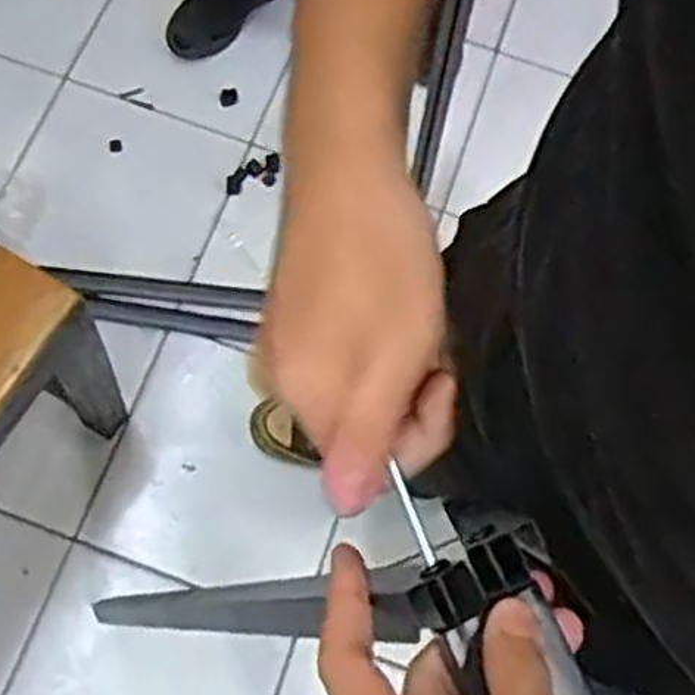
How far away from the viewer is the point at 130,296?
127.6 centimetres

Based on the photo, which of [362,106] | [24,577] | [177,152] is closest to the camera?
[362,106]

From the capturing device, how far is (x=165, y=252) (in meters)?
1.310

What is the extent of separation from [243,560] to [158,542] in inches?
4.12

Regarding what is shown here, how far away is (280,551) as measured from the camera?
1.239m

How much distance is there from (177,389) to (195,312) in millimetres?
101

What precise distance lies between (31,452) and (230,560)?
273mm

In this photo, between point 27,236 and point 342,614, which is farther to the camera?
point 27,236

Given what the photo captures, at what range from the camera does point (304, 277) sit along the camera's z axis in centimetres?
35.0

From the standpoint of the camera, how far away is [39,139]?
134.0 centimetres

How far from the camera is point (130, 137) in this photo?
1345 mm

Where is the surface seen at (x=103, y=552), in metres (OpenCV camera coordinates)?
(-0.291, 0.241, 1.219)

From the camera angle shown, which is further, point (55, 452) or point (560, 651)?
point (55, 452)

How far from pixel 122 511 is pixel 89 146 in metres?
0.488

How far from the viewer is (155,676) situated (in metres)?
1.195

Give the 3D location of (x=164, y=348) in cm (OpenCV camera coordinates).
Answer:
(-23.6, -0.1, 128.0)

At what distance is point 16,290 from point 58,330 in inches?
1.94

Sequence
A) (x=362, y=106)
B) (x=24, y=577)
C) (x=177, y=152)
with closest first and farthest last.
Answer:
(x=362, y=106), (x=24, y=577), (x=177, y=152)

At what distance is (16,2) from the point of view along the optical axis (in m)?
1.394

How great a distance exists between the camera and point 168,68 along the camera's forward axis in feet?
4.517

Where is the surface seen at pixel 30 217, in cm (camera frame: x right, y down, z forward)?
(-42.0, -17.2, 129.5)

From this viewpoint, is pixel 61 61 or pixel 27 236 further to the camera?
pixel 61 61

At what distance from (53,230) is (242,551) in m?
0.477
